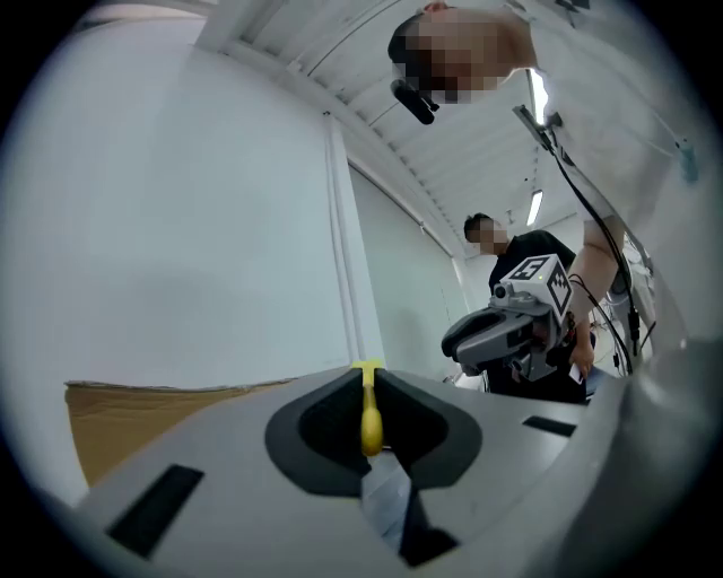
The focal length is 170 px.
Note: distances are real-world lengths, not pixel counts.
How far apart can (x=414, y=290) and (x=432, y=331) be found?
16.82 inches

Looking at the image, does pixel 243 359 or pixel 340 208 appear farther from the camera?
pixel 340 208

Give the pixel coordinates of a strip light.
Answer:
(534,208)

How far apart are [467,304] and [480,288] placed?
87.3 centimetres

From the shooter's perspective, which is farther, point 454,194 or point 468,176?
point 454,194

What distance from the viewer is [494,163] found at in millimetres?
1787

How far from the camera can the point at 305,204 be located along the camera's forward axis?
53.4 cm

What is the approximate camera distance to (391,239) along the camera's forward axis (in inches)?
58.63

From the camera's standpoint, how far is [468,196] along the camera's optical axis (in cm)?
251.9

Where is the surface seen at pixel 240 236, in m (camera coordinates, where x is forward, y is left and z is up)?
(0.331, 0.286, 0.116)

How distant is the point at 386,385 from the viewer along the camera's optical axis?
0.289ft

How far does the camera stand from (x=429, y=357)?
1302 millimetres

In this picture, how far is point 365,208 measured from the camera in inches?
51.98

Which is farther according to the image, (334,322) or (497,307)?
(334,322)

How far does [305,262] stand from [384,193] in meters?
1.755

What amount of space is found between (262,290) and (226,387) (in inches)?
8.01

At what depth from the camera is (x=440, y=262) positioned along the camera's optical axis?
2707mm

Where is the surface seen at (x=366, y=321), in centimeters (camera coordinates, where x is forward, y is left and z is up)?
(52.3, -0.5, -10.6)
